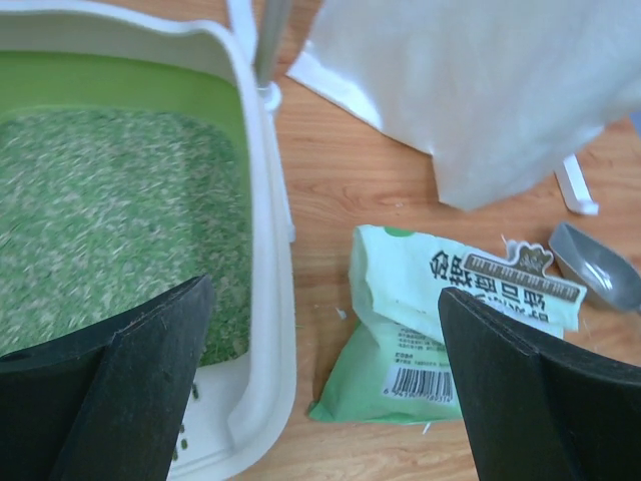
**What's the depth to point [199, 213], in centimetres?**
Maybe 38.5 centimetres.

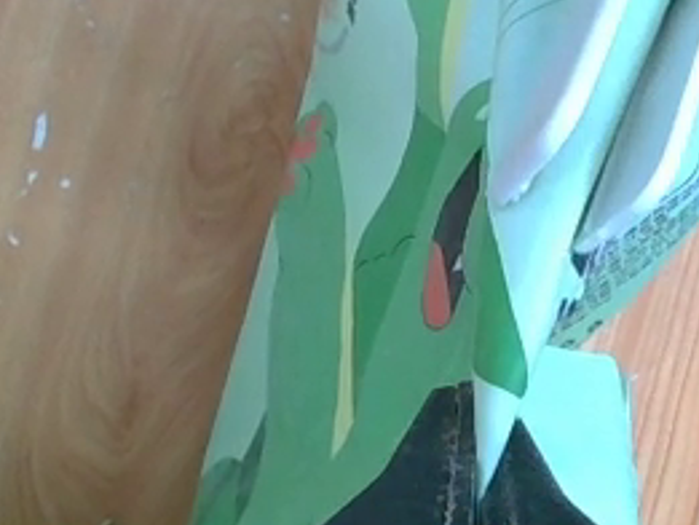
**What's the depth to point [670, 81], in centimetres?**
Maybe 11.8 centimetres.

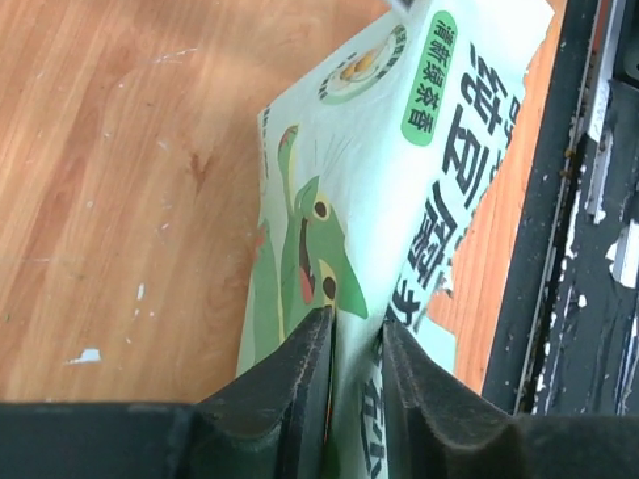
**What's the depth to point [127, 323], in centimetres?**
Maybe 28.0 centimetres.

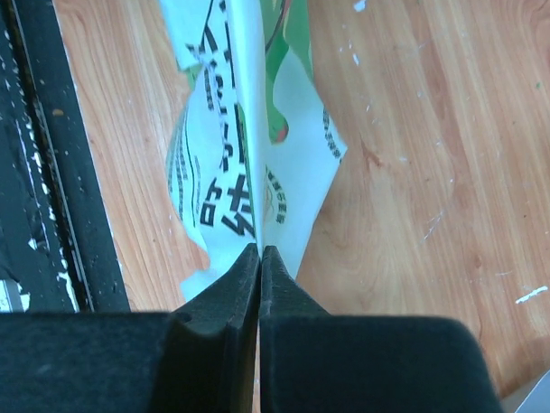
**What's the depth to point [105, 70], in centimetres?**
Maybe 26.4 centimetres.

